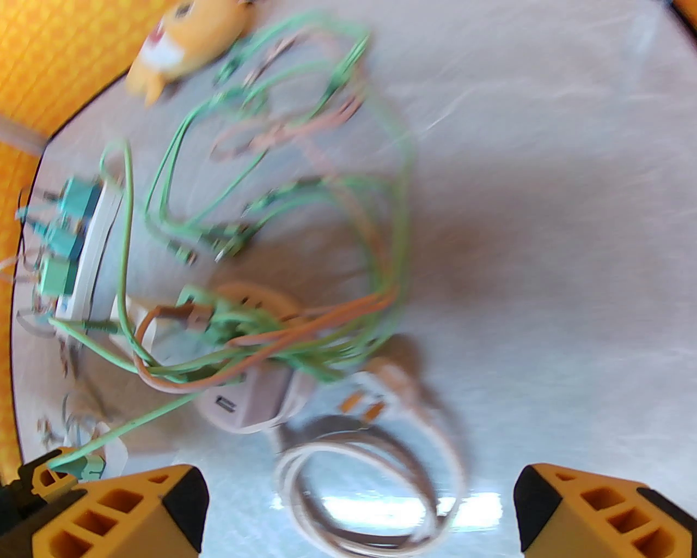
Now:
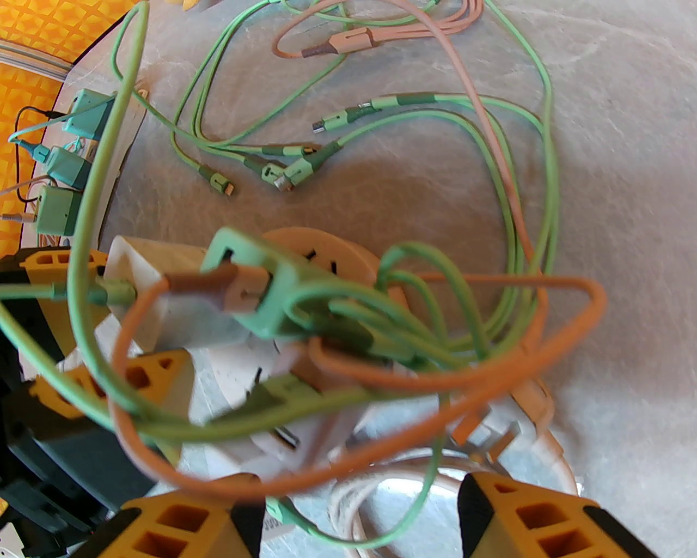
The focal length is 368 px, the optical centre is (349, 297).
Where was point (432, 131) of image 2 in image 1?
[323, 205]
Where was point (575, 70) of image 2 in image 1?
[431, 135]
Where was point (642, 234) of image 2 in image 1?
[484, 252]
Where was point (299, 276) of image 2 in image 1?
[230, 307]
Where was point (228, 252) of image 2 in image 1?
[190, 297]
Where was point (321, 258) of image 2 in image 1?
[251, 300]
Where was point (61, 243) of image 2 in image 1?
[59, 303]
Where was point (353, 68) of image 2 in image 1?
[270, 162]
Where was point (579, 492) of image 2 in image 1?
[467, 457]
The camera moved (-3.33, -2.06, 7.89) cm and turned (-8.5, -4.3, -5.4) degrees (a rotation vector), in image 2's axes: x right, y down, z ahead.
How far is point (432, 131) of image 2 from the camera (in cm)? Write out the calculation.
Same point in image 1: (323, 205)
Lens distortion: too large to triangulate
Estimated depth ≈ 16.5 cm
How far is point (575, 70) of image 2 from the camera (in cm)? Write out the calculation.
Same point in image 1: (431, 135)
Lens distortion: too large to triangulate
Estimated depth ≈ 13.4 cm
